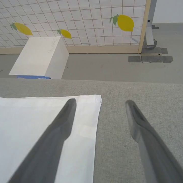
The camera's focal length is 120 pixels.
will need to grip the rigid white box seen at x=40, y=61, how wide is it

0.274 m

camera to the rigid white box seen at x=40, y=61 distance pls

0.653 m

